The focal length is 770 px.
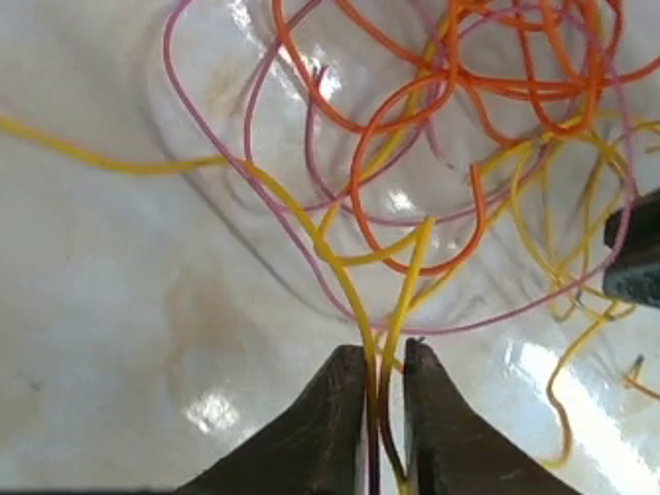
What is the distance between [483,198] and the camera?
0.655 ft

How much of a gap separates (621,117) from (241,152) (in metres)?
0.111

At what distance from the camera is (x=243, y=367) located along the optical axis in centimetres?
18.1

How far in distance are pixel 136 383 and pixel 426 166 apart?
0.086 meters

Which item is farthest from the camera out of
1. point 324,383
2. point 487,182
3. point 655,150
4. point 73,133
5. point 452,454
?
point 655,150

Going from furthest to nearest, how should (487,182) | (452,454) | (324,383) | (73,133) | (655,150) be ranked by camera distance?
(655,150)
(487,182)
(73,133)
(324,383)
(452,454)

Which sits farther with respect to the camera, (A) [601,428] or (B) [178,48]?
(A) [601,428]

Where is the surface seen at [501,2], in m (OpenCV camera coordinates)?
(0.043, -0.062, 0.193)

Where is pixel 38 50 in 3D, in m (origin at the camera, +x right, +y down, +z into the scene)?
(-0.057, -0.039, 0.155)

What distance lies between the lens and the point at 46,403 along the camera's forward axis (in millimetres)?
165

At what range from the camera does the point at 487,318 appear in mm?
206

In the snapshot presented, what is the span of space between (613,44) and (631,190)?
4.2 centimetres

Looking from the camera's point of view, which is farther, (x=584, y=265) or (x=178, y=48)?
(x=584, y=265)

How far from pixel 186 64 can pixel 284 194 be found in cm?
3.6

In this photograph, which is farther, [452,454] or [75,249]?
[75,249]

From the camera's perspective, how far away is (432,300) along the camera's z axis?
198mm

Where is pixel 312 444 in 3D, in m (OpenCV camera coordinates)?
(-0.002, 0.024, 0.094)

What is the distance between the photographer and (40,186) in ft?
0.522

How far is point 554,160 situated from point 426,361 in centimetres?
9.8

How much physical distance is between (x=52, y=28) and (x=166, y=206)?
42mm

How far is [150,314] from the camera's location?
0.171m

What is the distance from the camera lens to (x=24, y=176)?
0.517 feet

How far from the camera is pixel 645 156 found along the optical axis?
21.9 cm
